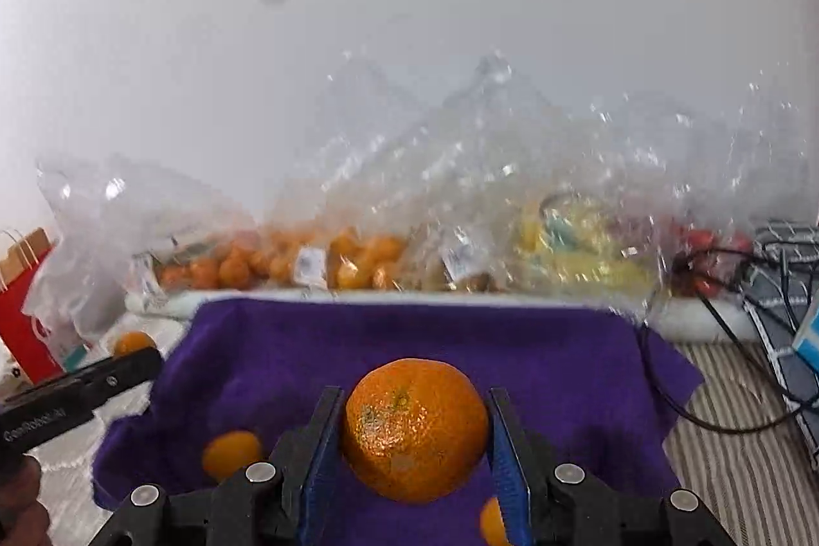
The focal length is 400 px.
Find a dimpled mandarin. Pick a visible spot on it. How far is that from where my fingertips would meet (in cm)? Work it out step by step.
Where the fingertips would meet: pixel (419, 406), depth ≈ 12.9 cm
Dimpled mandarin: pixel (414, 429), depth ≈ 9.5 cm
Forward = object depth − fingertip depth = 9.5 − 12.9 = -3.4 cm
Right of the fingertips ≈ -0.1 cm
Down from the fingertips ≈ -0.4 cm
Straight-line distance = √(forward² + right² + down²) = √((-3.4)² + (-0.1)² + (-0.4)²) = 3.4 cm
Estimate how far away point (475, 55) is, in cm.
33.6
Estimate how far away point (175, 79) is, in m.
0.398
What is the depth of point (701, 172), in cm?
26.4
